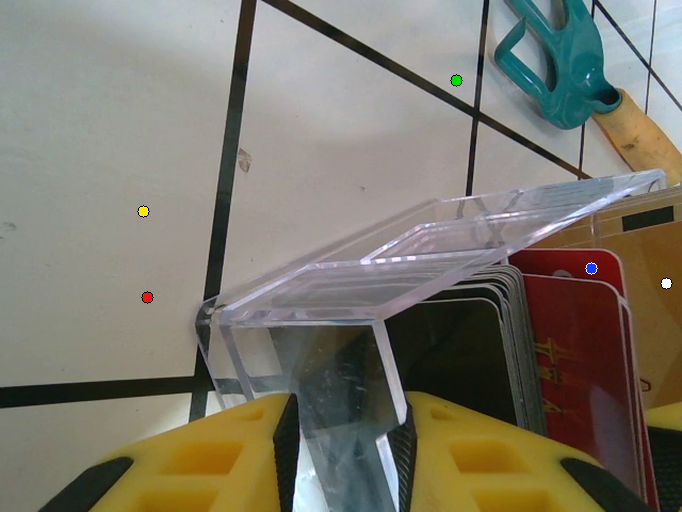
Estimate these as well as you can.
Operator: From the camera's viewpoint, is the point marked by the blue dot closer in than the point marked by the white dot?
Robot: Yes.
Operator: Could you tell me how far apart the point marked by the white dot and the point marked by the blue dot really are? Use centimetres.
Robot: 4.3 centimeters.
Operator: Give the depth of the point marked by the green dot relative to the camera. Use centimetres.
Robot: 16.0 centimeters.
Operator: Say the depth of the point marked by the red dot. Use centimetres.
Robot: 9.4 centimeters.
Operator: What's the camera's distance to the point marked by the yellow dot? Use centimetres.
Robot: 9.2 centimeters.
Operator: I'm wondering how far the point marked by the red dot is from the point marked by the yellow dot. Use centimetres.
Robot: 1.9 centimeters.
